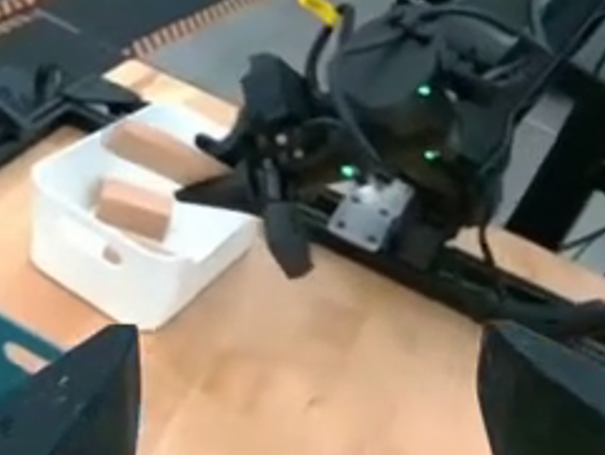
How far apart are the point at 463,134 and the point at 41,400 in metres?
0.558

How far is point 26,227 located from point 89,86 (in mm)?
218

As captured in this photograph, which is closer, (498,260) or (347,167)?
(347,167)

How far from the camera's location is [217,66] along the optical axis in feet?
8.869

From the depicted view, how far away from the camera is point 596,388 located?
0.278ft

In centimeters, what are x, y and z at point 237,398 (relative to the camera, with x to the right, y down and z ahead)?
(-4.8, 12.3, 58.4)

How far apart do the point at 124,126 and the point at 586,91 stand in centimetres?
58.1

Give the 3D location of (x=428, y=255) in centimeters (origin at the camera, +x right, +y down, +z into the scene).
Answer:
(11.2, 2.5, 74.7)

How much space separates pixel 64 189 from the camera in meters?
0.595

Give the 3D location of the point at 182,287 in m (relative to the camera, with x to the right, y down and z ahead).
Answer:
(-0.088, 0.044, 0.584)

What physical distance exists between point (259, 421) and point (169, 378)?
71 millimetres

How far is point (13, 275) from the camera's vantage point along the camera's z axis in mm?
604

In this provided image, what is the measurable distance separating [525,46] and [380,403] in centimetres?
28.1

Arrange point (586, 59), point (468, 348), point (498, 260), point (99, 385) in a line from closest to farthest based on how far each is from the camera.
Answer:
point (99, 385), point (468, 348), point (498, 260), point (586, 59)

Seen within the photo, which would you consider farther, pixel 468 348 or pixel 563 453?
pixel 468 348

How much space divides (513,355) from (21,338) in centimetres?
41.2

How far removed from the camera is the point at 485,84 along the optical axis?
1.811 feet

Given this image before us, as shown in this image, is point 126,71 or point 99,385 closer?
point 99,385

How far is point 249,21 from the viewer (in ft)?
10.109

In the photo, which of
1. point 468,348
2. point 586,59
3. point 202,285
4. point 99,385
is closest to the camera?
point 99,385

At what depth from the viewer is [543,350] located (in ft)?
0.312

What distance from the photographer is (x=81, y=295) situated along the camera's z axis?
24.05 inches

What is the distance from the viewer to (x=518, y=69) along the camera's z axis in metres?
0.575
